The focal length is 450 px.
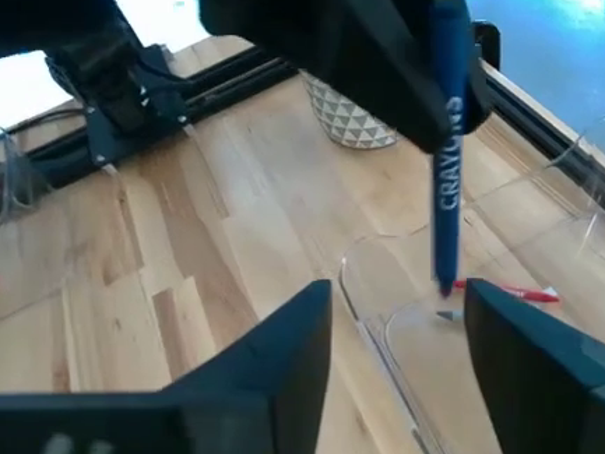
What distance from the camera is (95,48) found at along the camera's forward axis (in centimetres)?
49.8

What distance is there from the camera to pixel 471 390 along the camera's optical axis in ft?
1.092

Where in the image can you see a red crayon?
(541,296)

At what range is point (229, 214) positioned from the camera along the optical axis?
0.501m

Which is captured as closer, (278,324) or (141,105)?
(278,324)

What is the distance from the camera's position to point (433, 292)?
1.263 ft

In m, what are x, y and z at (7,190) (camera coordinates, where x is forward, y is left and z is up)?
(0.582, 0.345, 0.043)

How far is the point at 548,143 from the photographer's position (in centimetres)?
43.2

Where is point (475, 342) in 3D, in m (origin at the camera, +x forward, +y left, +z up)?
(0.095, -0.038, -0.025)

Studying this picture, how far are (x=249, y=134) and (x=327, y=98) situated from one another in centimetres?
14.3

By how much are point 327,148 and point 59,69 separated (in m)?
0.291

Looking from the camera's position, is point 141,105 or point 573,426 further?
point 141,105

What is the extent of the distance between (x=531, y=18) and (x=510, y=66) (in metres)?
0.368

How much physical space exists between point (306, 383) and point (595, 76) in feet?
6.857

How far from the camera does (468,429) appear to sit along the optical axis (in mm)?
319

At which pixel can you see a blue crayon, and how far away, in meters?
[446,178], 0.132 meters

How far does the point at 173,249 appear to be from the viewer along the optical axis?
494 mm

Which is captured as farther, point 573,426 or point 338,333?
point 338,333

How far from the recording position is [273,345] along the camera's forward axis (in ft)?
0.236
